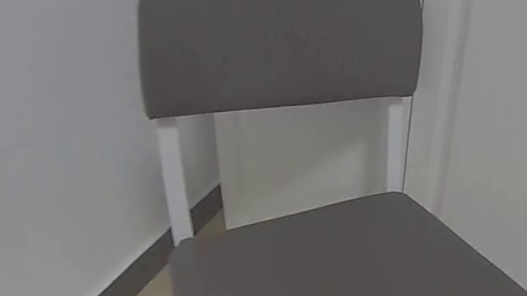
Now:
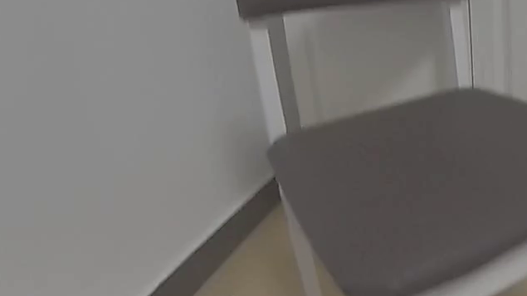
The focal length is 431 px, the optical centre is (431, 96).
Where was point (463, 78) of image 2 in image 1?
[392, 182]
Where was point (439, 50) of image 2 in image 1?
[372, 144]
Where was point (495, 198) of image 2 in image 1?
out of view
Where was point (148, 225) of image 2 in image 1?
[49, 270]
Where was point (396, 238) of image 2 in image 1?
out of view
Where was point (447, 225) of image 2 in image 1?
out of view
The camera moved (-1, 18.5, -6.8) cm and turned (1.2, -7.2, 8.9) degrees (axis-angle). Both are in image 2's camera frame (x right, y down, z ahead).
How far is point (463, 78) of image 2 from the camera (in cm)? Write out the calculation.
Same point in image 1: (392, 182)
Lens distortion: small
Corrected for the turn = (392, 182) rotated by (-1.2, 7.2, -8.9) degrees = (461, 192)
Parallax in y = 192 - 78 = 114 px
Pixels from centre = 192 - 96 = 96 px
Depth = (focal length · move down - pixels from centre · move ahead) / parallax = (431 · 18.5 - 96 · (-6.8)) / 114 = (7973.5 - (-652.8)) / 114 = 8626.3 / 114 = 75.7 cm
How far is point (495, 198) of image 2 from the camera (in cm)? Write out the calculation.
Same point in image 1: out of view, so can't triangulate
Depth ≈ 39.9 cm
